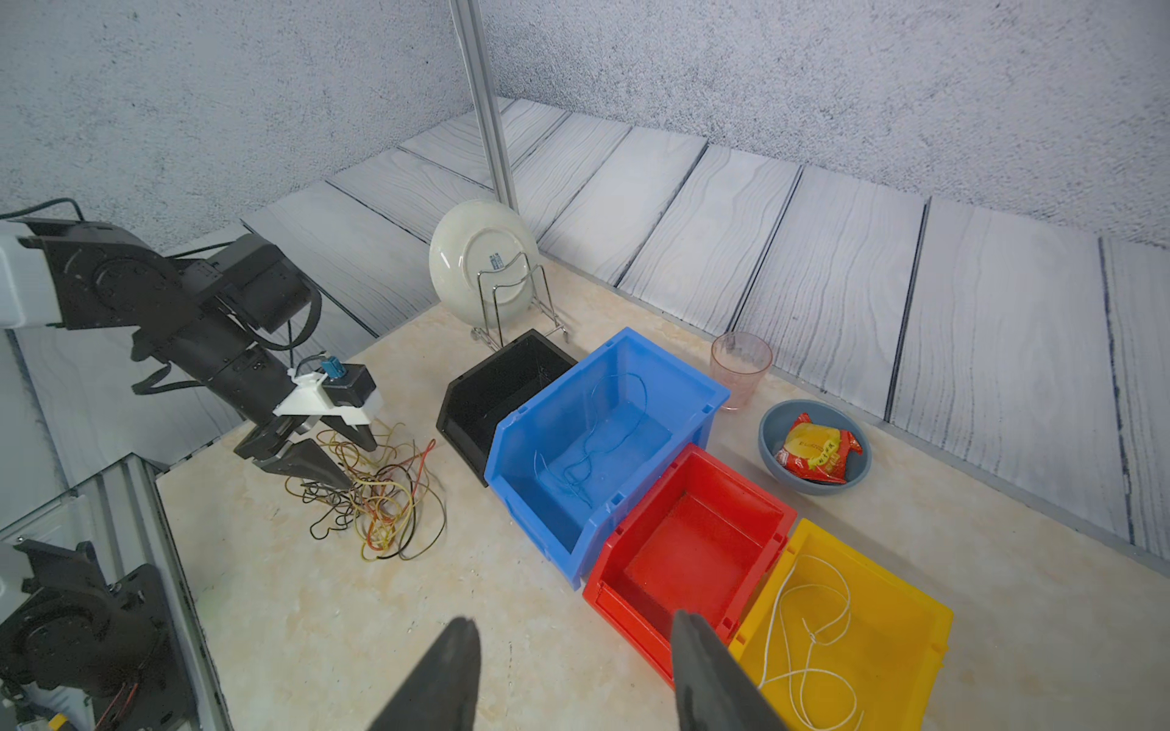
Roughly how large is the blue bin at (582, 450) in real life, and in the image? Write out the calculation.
Actual span ≈ 24.0 cm
Opposite edges: (520, 525), (673, 356)
Span in the image = √((673 − 520)² + (525 − 356)²) = 228 px
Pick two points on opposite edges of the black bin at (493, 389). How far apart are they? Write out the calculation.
Actual span ≈ 18.1 cm
Opposite edges: (456, 450), (541, 334)
Span in the image = √((541 − 456)² + (450 − 334)²) = 144 px
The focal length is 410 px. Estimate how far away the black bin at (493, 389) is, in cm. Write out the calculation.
Depth = focal length × actual span / span in the image = 410 × 18.1 / 144 = 51.5 cm
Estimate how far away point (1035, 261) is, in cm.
35.7
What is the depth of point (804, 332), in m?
0.541
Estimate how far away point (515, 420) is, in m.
0.434
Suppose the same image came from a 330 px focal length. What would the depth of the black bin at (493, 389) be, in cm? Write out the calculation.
Depth = focal length × actual span / span in the image = 330 × 18.1 / 144 = 41.5 cm
